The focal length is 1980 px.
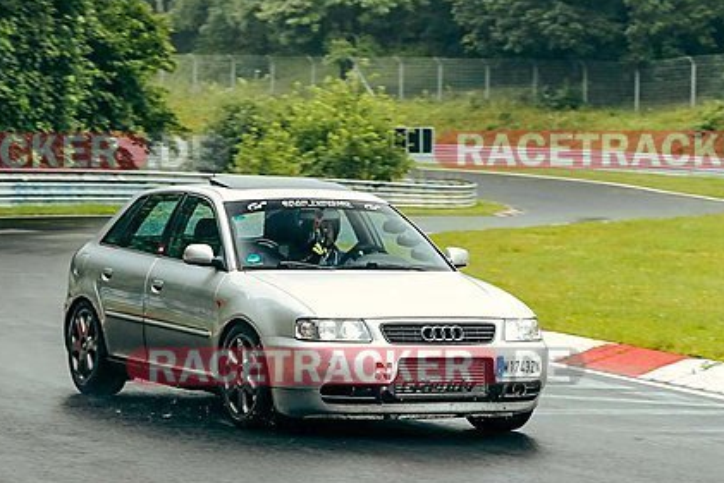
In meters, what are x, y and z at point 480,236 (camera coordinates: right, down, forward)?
(2.16, -0.09, 36.09)

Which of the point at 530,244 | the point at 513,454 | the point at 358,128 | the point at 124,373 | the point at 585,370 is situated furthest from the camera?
the point at 358,128

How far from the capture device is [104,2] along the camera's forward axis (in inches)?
2161

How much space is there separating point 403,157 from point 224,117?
8280 mm

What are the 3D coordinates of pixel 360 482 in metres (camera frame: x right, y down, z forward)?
(-0.01, 1.31, 10.82)

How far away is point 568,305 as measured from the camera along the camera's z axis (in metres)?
22.2

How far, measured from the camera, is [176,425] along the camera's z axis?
12.9 meters

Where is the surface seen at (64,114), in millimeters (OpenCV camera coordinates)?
(-7652, -3272, 50812)

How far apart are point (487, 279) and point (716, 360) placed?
888 centimetres

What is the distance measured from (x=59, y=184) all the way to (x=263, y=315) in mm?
34156

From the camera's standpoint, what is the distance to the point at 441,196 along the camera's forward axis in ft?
172

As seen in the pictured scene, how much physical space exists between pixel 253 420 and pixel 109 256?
8.39ft

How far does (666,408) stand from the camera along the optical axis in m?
14.7

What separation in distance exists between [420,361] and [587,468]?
1288 mm

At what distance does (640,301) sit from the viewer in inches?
903

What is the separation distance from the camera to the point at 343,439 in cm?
1244

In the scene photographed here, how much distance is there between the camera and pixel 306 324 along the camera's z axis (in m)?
12.2

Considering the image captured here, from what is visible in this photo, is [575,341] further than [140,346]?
Yes

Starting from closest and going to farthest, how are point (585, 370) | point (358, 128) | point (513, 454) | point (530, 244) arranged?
point (513, 454)
point (585, 370)
point (530, 244)
point (358, 128)

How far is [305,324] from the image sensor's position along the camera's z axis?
40.0 ft

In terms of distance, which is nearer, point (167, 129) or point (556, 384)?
point (556, 384)

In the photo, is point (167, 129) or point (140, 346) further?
point (167, 129)

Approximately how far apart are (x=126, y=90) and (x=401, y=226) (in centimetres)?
4129
